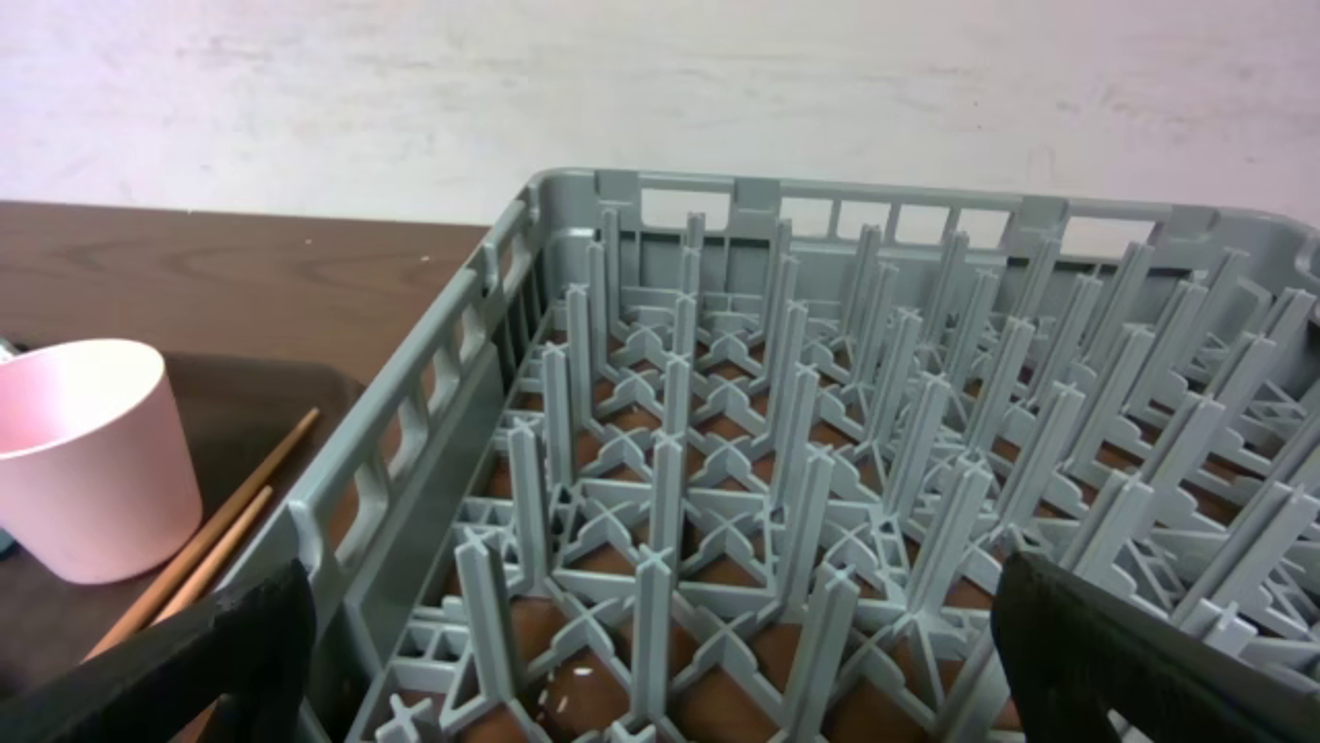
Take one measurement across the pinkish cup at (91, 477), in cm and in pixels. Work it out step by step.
Physical span ≈ 10.2 cm
Endpoints: (59, 345), (117, 579)
Span in pixels = sqrt((117 - 59)^2 + (579 - 345)^2) = 241 px
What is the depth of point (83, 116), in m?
0.593
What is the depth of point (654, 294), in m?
0.483
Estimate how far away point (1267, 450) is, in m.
0.352
